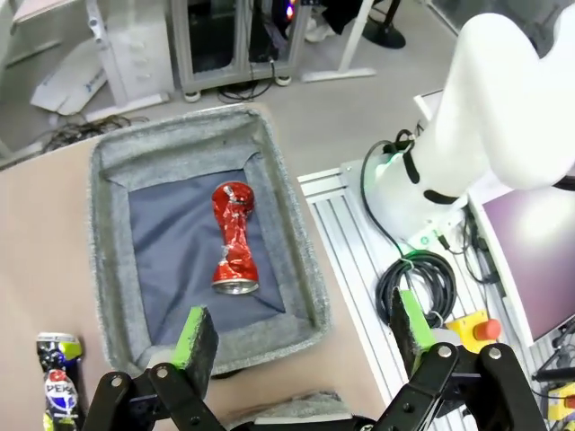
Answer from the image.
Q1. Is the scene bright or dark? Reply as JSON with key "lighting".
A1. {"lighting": "bright"}

Q2. How far from the camera would you say the blue can at pixel <55, 395> is?
A2. 25.3 centimeters

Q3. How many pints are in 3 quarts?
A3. 6 pints

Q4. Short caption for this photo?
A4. Robot gripper above crushed drink cans

Q5. How far into the scene is the spot at <160, 403>, counting from the camera?
A5. 8.9 centimeters

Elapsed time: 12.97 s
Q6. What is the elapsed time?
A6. 12.97 s

Q7. How much distance separates the camera from the red can at pixel <234, 238>?
A7. 35.7 centimeters

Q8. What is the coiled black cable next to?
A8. The coiled black cable is next to the base of the white robot arm.

